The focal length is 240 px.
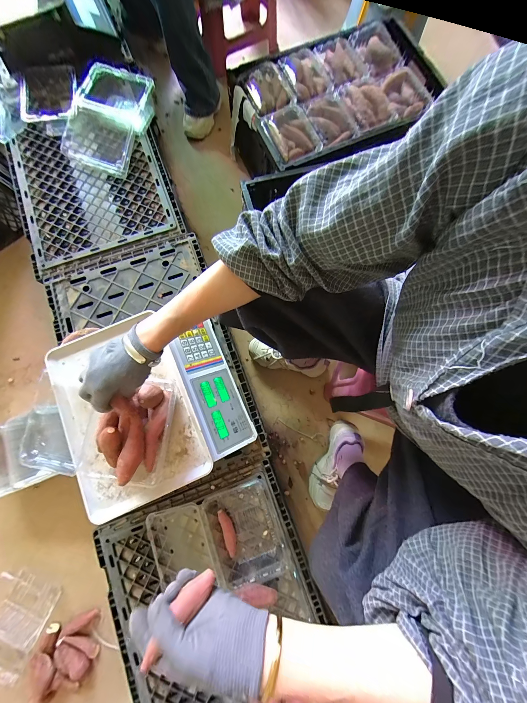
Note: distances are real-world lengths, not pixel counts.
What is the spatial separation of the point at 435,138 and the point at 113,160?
847 mm

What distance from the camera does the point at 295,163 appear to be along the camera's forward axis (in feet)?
2.27

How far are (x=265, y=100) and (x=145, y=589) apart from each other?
1.30m

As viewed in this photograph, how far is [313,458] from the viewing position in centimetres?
75.5

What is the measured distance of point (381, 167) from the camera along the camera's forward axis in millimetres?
185

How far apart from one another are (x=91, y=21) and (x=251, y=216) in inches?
39.53

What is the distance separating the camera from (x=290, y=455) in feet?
2.50

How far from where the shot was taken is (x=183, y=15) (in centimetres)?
74.1

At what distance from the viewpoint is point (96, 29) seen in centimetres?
69.4

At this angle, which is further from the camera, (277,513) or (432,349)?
(277,513)

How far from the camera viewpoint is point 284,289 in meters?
0.30

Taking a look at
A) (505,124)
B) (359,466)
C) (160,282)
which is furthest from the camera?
(160,282)

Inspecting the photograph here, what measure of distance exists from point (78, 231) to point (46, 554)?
91.2 cm

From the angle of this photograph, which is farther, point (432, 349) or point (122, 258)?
point (122, 258)

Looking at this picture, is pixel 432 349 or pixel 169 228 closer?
pixel 432 349

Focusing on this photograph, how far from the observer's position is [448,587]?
24.3 cm

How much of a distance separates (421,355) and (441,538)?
0.23 metres

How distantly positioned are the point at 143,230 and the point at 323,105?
661 millimetres

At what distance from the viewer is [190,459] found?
0.45 metres

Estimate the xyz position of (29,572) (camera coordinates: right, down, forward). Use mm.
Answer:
(-650, 615, 673)

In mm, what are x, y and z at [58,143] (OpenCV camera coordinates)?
(-582, -592, 688)

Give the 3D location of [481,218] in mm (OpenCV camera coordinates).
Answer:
(135, -83, 150)

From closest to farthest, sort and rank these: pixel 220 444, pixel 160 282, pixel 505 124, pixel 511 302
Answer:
pixel 505 124 → pixel 511 302 → pixel 220 444 → pixel 160 282
